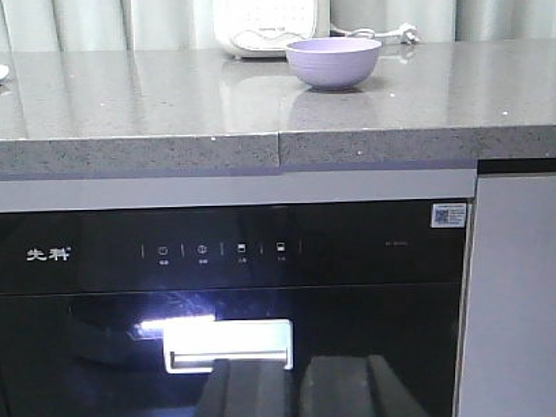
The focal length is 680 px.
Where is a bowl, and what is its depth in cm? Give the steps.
Position in the image: (331, 64)
Opposite edges: (289, 63), (375, 63)
Span in pixels = 375 - 289 = 86 px
Physical span ~ 11.6 cm
Distance from the camera = focal length * physical span / span in pixels = 680 * 11.6 / 86 = 91.7 cm
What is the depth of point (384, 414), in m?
0.095
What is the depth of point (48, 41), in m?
1.335
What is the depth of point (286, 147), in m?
0.754
